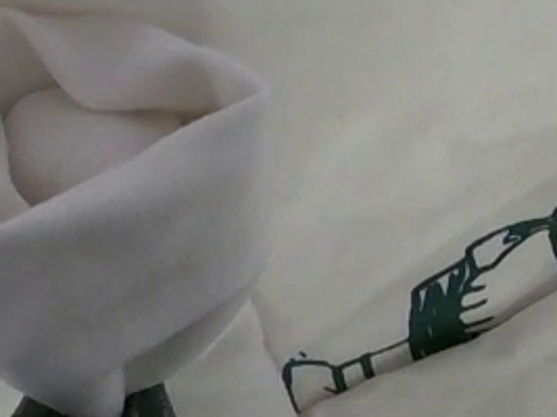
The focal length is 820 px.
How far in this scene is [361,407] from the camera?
0.655 ft

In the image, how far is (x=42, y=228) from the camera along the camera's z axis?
0.112 m

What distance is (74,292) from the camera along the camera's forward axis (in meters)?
0.117

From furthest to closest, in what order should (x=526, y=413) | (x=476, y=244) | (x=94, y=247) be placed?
(x=526, y=413)
(x=476, y=244)
(x=94, y=247)

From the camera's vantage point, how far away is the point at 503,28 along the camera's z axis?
0.151 m

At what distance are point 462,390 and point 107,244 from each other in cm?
12.0

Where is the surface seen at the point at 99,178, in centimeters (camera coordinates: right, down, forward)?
(-2.6, -0.4, 11.7)

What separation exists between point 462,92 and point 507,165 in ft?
0.088

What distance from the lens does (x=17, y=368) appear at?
118mm

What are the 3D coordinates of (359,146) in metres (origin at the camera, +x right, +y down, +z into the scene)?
(0.014, -0.011, 0.157)

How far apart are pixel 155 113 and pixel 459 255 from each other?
3.45 inches

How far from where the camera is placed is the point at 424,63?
0.151 metres

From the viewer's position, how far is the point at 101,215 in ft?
0.375

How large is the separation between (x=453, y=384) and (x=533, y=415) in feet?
0.108

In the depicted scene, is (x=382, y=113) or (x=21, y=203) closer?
(x=21, y=203)

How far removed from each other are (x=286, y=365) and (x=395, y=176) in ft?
0.166

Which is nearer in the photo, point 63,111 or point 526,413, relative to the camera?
point 63,111

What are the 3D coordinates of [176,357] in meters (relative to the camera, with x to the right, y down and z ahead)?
(-0.017, 0.024, 0.132)

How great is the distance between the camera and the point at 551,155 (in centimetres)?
18.0

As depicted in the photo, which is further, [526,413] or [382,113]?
[526,413]

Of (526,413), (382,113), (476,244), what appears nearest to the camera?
(382,113)

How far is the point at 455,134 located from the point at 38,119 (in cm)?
8.1

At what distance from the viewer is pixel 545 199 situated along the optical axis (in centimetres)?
18.6
